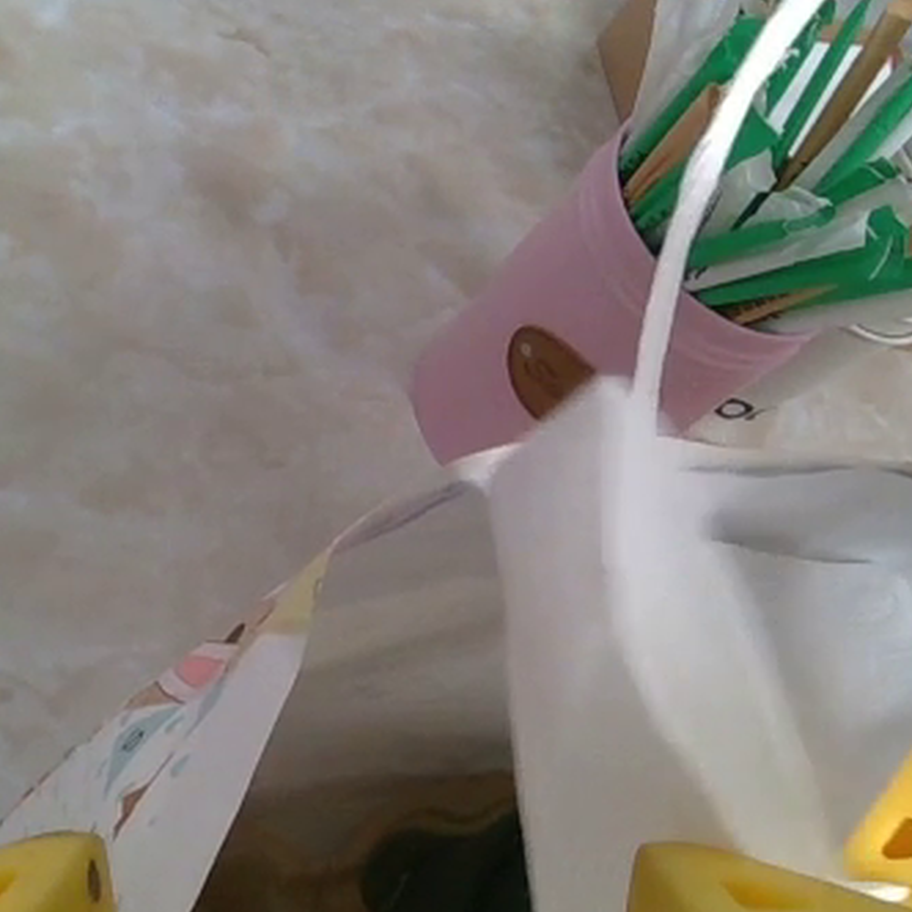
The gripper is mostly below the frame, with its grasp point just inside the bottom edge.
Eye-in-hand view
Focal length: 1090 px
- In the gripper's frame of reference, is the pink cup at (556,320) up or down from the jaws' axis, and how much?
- 4.5 cm down
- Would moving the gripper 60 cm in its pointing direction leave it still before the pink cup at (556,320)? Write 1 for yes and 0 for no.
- 0
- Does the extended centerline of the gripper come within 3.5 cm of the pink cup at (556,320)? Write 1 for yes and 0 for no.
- 0
